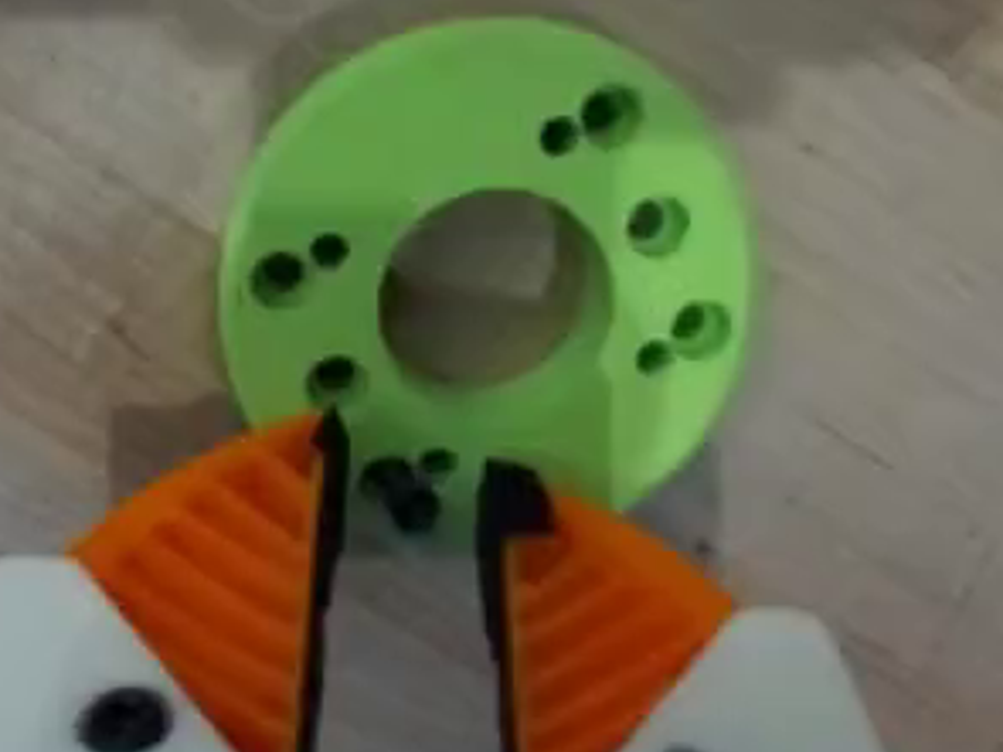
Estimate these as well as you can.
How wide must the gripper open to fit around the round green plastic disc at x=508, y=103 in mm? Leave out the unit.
84
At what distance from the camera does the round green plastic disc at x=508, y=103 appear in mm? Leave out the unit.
190
